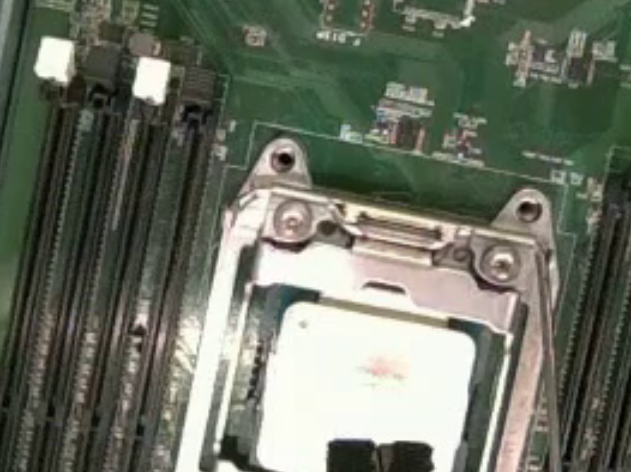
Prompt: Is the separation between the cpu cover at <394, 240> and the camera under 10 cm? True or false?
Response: False

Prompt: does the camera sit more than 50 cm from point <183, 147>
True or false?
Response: False

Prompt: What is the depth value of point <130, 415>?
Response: 22 cm

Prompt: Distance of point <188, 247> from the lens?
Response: 21 cm

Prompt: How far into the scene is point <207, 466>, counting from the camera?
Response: 22 cm

